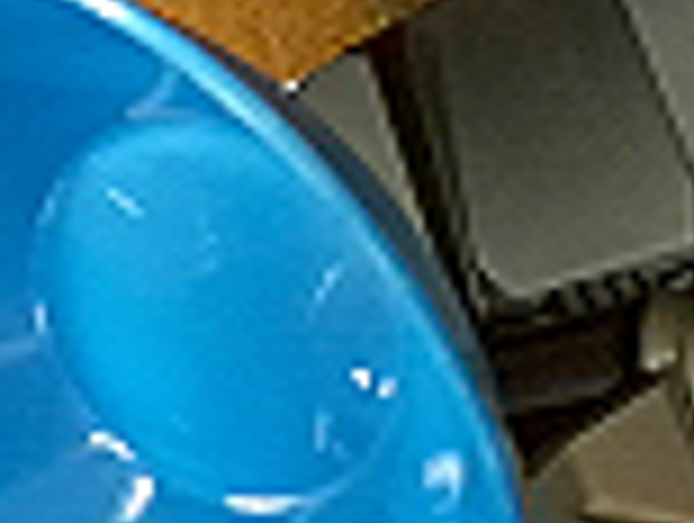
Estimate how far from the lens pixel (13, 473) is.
Maybe 188 millimetres.
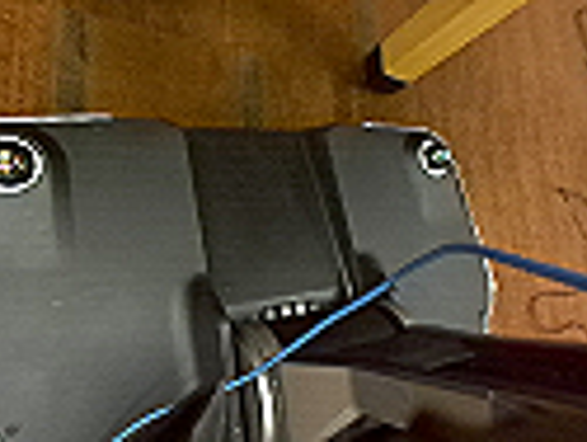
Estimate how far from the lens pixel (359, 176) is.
Maybe 571 millimetres.
